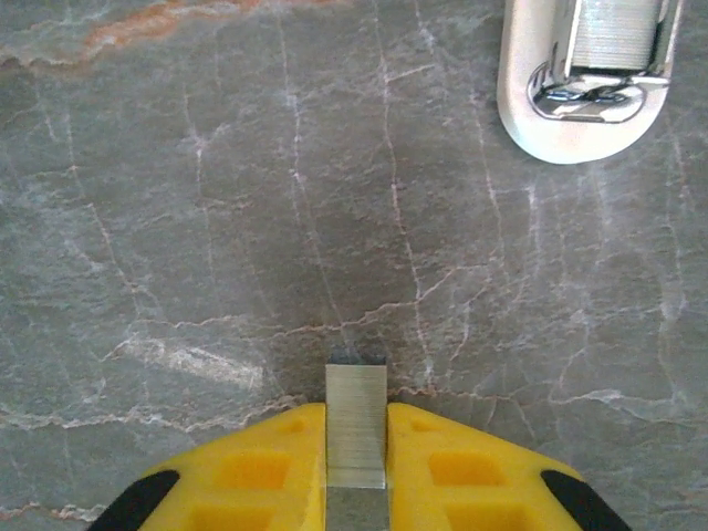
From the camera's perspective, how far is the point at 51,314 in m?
0.10

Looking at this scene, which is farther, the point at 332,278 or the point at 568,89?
the point at 332,278

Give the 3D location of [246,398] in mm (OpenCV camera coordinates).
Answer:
(-25, 30, 95)

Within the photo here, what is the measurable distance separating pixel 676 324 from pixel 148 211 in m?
0.11

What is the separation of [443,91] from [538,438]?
0.244ft

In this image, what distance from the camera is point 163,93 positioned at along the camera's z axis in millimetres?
87

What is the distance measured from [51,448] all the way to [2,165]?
65mm

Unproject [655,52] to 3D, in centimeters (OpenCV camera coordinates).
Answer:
(4.5, -3.2, 6.5)

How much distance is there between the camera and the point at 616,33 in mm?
65

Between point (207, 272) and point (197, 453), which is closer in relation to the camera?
point (197, 453)

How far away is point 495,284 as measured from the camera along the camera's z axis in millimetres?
88

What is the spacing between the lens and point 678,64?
0.261 feet

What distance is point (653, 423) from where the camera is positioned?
89 mm

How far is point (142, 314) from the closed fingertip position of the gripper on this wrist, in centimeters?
5.3

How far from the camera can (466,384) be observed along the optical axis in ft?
0.30

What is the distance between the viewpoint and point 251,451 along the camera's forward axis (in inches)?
2.79

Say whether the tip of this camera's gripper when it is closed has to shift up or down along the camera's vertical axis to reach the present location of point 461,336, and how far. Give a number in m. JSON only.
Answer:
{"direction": "up", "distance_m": 0.020}

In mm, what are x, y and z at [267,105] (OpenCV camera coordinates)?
(-18, -31, 86)

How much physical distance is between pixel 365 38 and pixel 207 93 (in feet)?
0.11

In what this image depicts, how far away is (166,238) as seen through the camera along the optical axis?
91mm

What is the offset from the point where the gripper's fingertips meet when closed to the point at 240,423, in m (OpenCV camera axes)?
(-0.027, 0.001, 0.003)

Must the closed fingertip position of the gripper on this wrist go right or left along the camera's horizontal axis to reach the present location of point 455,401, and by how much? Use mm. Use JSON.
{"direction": "right", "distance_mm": 20}
